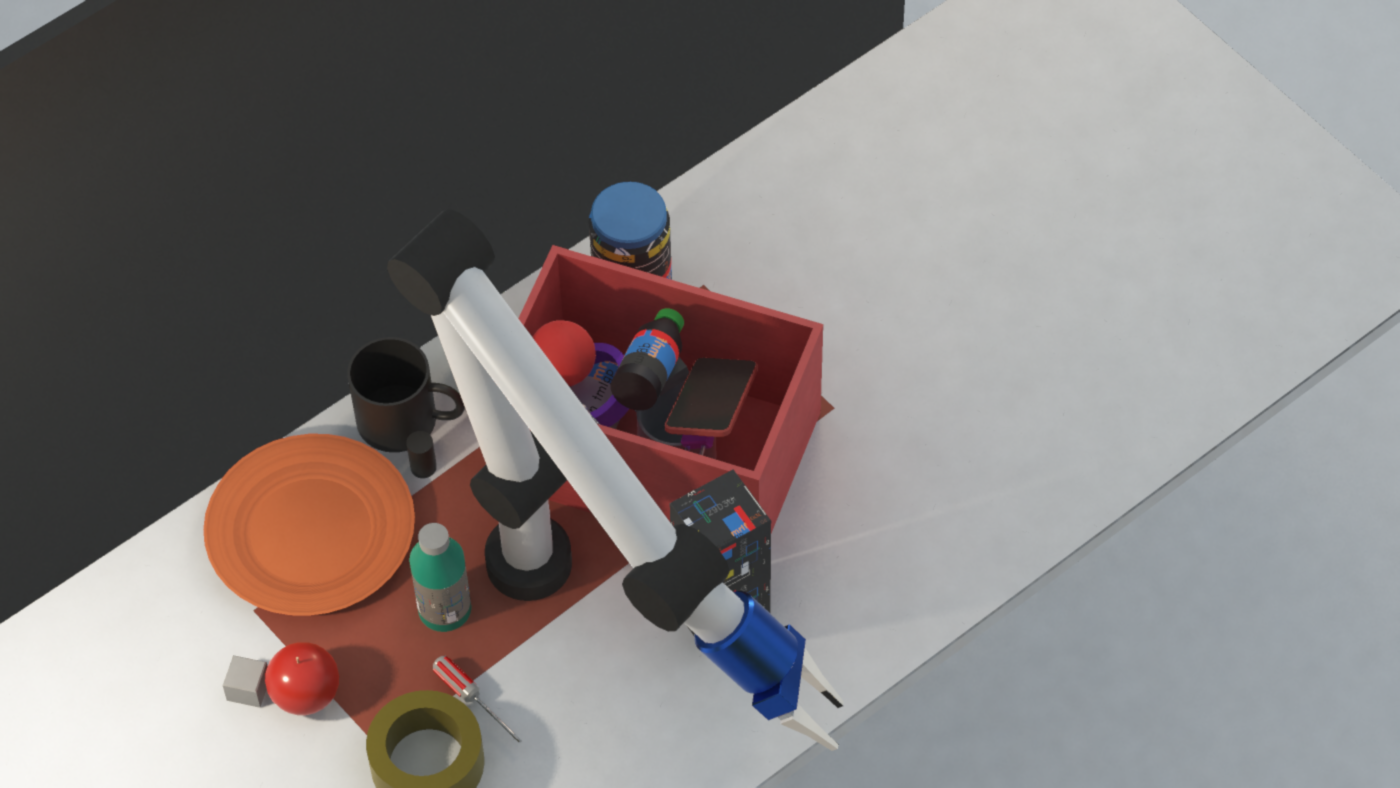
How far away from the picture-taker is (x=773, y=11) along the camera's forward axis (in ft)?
14.204

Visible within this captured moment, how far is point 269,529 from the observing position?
3.576 m

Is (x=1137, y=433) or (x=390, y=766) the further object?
(x=1137, y=433)

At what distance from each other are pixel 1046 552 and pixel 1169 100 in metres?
0.618

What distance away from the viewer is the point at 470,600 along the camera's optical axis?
351.8 cm

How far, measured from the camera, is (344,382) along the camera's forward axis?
13.961ft

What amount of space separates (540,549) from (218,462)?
2.713ft

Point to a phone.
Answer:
(711, 397)

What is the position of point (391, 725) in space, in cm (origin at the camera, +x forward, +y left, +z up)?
(340.1, 30.9, -33.2)

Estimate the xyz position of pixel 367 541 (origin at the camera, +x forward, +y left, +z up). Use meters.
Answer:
(3.567, 0.349, -0.155)

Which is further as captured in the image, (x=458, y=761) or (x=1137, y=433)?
(x=1137, y=433)

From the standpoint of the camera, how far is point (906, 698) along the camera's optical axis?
4455mm

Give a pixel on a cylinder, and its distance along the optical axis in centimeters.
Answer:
[421,454], 357.2 centimeters

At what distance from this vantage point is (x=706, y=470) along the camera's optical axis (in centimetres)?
342.8

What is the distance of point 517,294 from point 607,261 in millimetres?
214

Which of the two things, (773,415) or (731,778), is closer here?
(731,778)

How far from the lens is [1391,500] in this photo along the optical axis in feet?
15.118

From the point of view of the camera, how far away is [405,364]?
11.925ft

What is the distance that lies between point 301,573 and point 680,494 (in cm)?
40.9
